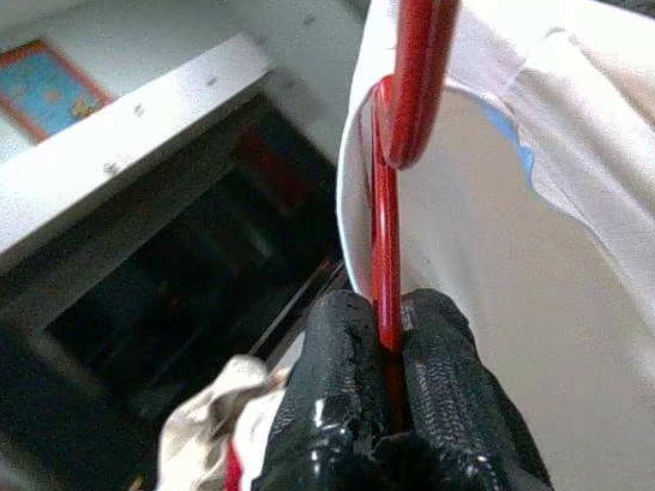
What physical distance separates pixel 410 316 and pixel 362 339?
0.011 meters

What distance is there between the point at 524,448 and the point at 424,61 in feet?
0.164

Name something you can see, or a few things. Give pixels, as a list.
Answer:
- red wire hanger (383, 237)

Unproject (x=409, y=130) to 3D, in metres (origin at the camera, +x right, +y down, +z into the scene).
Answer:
(0.012, -0.017, 0.071)

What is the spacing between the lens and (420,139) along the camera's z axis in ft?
0.240

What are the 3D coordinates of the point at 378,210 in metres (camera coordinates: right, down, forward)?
(0.009, -0.006, 0.088)

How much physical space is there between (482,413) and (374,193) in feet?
0.147

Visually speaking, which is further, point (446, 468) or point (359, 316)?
point (359, 316)

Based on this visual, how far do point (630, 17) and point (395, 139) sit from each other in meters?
0.111

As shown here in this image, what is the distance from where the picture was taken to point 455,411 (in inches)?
2.39

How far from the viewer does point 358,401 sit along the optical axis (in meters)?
0.063

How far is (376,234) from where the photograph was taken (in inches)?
3.47

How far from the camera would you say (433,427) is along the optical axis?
0.196 feet

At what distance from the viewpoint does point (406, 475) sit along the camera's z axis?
2.39 inches

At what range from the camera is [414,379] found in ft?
0.222

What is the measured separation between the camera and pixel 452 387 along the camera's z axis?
0.064m
